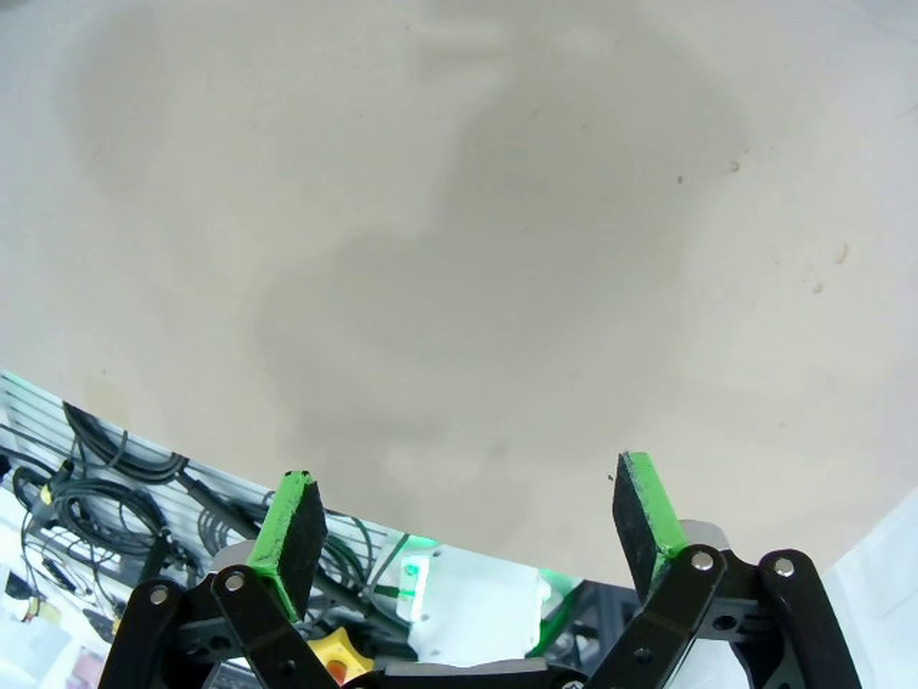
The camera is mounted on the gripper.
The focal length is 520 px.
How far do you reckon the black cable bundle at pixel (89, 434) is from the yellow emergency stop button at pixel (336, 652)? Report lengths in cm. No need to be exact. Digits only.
46

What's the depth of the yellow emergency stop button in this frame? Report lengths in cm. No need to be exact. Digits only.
66

